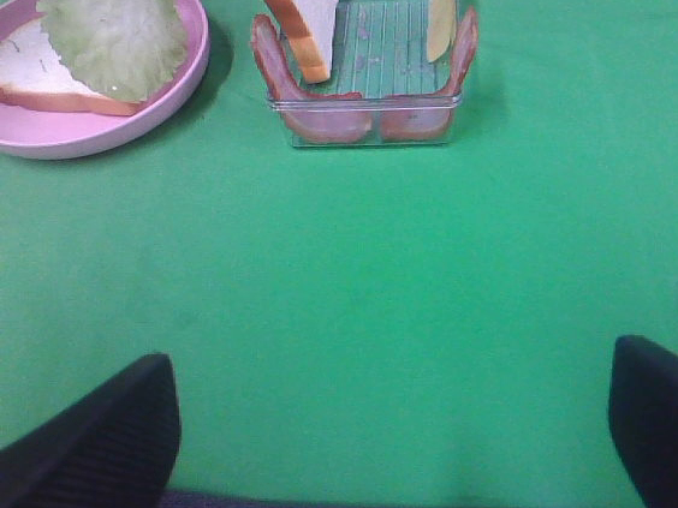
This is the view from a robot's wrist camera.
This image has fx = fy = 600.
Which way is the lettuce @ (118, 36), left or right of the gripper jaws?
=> Left.
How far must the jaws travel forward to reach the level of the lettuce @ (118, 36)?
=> ~14 in.
